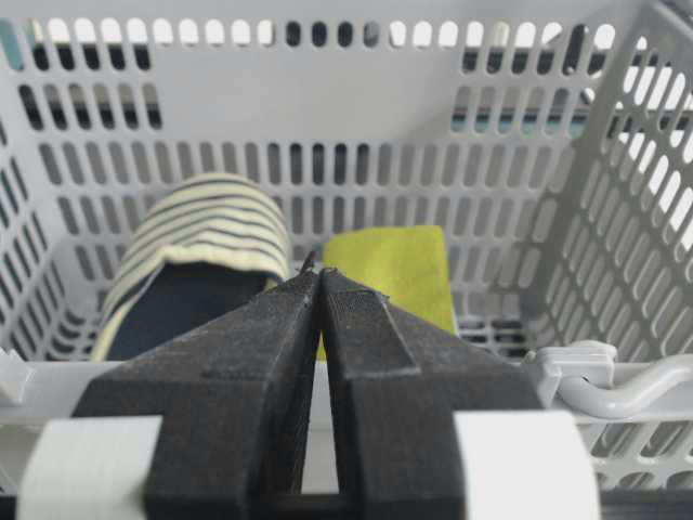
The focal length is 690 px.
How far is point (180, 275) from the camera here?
0.394 meters
